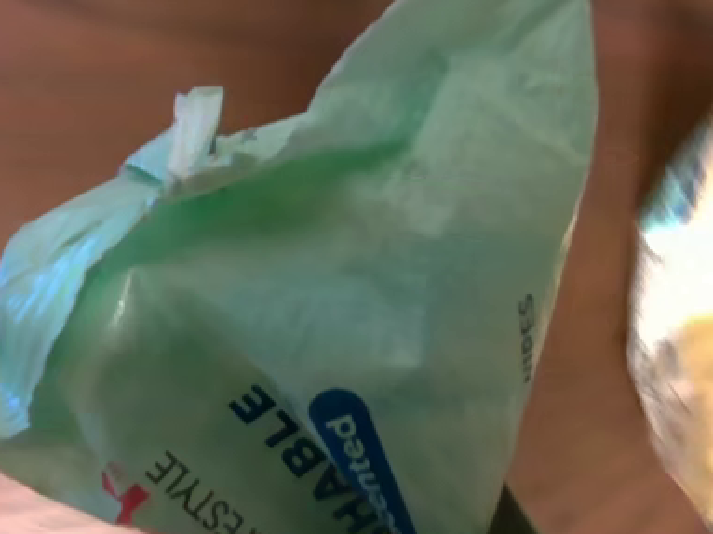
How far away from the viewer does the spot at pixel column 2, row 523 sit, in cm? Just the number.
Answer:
21.3
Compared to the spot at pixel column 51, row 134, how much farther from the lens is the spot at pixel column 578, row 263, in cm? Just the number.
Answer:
5.7
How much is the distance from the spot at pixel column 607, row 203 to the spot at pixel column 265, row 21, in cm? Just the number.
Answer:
16.6
